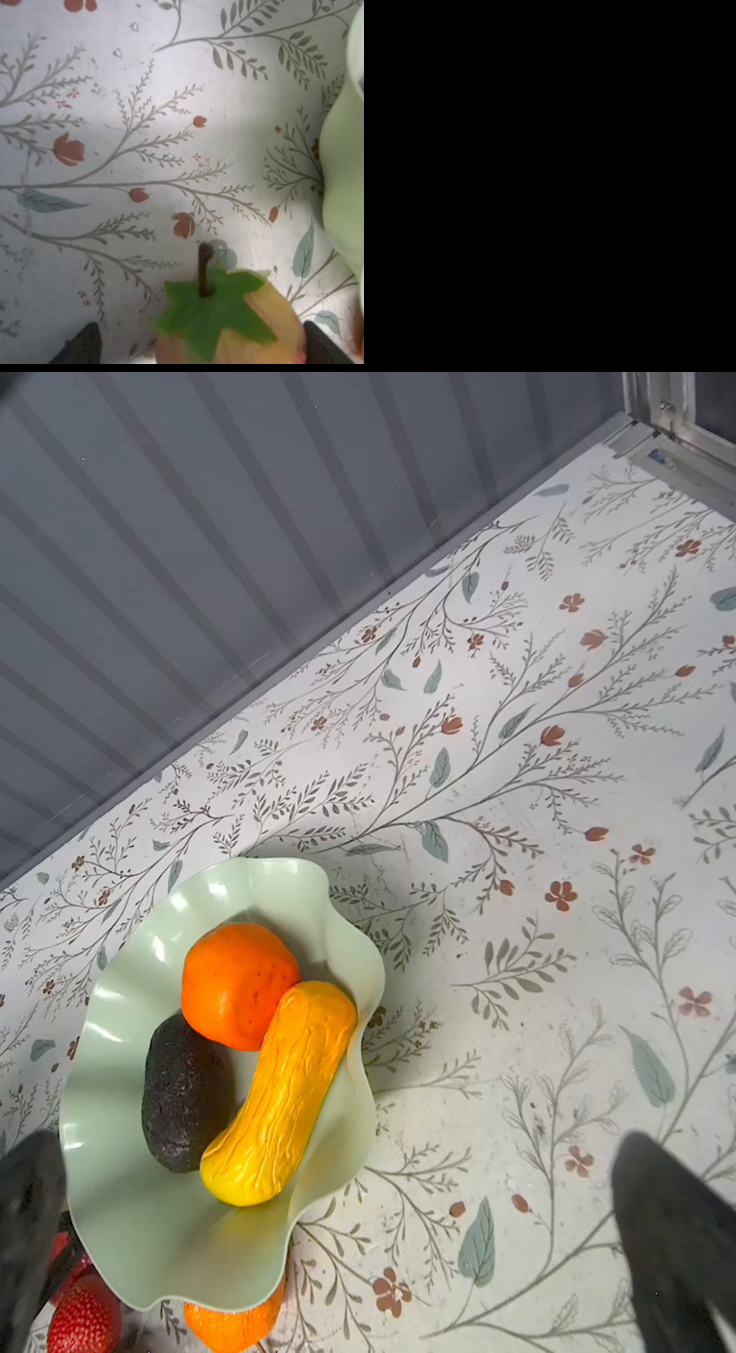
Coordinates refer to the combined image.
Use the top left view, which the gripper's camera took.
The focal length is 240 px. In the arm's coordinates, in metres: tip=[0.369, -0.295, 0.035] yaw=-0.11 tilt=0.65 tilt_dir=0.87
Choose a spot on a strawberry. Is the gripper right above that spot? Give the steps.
Strawberry: at (230, 363)
Going straight down, the gripper lands at: (196, 337)
Error right in the image ≈ -0.002 m
Error up in the image ≈ 0.006 m, after correcting for the viewing angle (in raw pixels, the point is below the landing spot)
Image right, in the arm's axes = (cos(yaw), sin(yaw)) = (cos(-0.11), sin(-0.11)) = (0.994, -0.110)
Image up, in the arm's axes = (-sin(yaw), cos(yaw)) = (0.110, 0.994)
Move = error right × image right + error up × image up = -0.002 × (0.994, -0.110) + 0.006 × (0.110, 0.994) = (-0.001, 0.006) m
Goal = tip + move = (0.369, -0.295) + (-0.001, 0.006) = (0.368, -0.289) m
Length of the move = √((-0.001)² + 0.006²) = 0.006 m
Lined up (within 0.02 m)? 0.006 < 0.02, so yes
